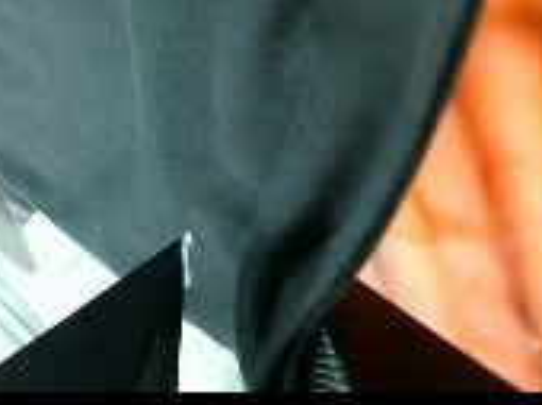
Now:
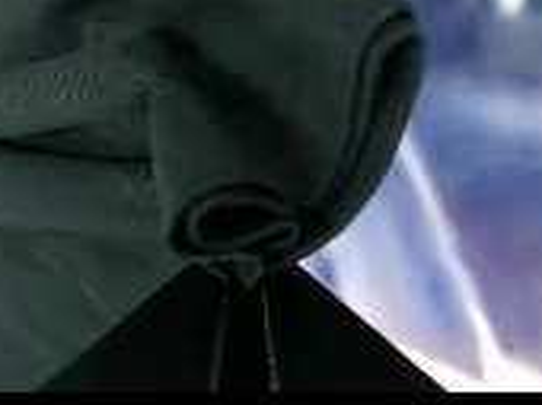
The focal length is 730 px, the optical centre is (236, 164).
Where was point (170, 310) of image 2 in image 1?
on the gripper
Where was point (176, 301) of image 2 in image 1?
on the gripper
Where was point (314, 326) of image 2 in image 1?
on the gripper
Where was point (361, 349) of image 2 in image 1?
on the gripper
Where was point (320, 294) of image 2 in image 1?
on the gripper
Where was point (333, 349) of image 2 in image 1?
on the gripper
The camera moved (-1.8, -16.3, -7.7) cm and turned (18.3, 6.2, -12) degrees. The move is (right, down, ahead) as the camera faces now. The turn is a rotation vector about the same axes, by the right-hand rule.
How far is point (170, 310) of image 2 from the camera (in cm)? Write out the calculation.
Same point in image 1: it moves with the camera, so can't triangulate
Estimated depth ≈ 14.9 cm
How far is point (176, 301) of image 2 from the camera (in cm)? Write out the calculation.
Same point in image 1: it moves with the camera, so can't triangulate
Estimated depth ≈ 15.4 cm
